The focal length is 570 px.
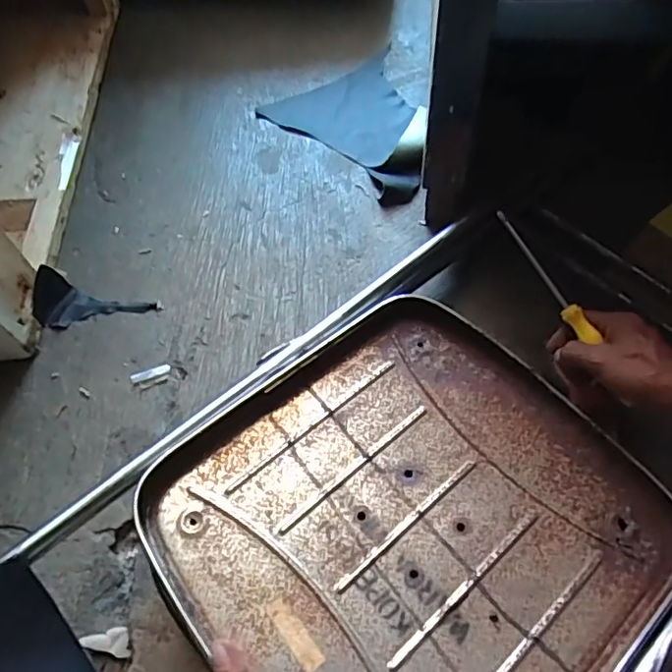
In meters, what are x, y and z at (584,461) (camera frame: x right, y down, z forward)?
(0.239, 0.121, 0.548)

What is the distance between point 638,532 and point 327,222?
498mm

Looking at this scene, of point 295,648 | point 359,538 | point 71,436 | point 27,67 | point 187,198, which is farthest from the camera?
point 27,67

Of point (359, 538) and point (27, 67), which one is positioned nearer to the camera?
point (359, 538)

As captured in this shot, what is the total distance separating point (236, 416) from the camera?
0.549m

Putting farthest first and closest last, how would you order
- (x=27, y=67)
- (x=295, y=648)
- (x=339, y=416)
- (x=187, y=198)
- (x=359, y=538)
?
1. (x=27, y=67)
2. (x=187, y=198)
3. (x=339, y=416)
4. (x=359, y=538)
5. (x=295, y=648)

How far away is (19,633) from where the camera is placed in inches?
18.27

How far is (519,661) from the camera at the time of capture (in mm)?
448

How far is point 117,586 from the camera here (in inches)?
21.93

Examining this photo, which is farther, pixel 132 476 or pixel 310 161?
pixel 310 161

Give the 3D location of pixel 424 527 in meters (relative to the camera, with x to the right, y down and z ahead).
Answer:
(0.078, 0.168, 0.500)

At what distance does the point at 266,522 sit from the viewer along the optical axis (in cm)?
50.2

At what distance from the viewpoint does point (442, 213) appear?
0.736 m

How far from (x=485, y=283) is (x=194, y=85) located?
0.557 meters

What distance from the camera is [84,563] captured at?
564mm

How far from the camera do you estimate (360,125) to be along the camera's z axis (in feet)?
2.795

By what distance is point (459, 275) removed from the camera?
2.275 feet

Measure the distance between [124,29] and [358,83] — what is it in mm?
426

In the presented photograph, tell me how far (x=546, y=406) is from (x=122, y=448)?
1.481ft

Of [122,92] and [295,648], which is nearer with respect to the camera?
[295,648]

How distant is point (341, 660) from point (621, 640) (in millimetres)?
226

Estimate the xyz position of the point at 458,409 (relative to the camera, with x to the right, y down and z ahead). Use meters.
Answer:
(0.123, 0.074, 0.572)

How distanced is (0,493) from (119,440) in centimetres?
12.8
